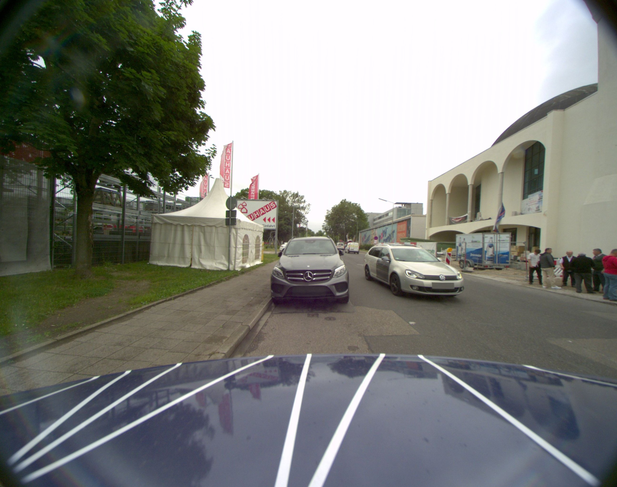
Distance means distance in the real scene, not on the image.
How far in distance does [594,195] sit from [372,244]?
151ft

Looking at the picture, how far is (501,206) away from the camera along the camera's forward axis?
20.4 m

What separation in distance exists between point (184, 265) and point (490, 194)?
2991 centimetres

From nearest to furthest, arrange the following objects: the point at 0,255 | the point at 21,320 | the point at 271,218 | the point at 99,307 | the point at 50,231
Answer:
the point at 21,320
the point at 99,307
the point at 0,255
the point at 50,231
the point at 271,218

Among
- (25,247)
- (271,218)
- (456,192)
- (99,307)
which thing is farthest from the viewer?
(456,192)

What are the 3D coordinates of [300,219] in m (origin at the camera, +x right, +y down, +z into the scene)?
(-3.08, -8.82, 71.76)

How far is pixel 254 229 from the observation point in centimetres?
1188

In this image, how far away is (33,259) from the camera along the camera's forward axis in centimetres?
658

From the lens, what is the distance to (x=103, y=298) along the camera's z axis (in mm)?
5161

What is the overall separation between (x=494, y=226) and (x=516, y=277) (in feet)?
37.7

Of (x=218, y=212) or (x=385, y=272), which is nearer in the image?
(x=385, y=272)

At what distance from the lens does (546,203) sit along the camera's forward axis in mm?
15991

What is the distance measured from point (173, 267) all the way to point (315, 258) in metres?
7.37

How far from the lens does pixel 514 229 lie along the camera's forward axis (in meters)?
22.5

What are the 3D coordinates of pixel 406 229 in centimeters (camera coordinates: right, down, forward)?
(1884, -311, 4219)

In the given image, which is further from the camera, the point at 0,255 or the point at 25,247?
the point at 25,247

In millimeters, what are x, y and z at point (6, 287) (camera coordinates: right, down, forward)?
(-7415, 1010, 5293)

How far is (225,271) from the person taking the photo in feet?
31.2

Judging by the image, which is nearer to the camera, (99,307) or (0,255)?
(99,307)

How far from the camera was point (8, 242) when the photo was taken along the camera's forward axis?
6034 mm

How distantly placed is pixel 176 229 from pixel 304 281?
784 centimetres

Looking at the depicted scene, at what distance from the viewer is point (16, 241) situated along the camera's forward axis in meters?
6.19

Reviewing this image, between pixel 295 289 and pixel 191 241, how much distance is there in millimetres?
7189
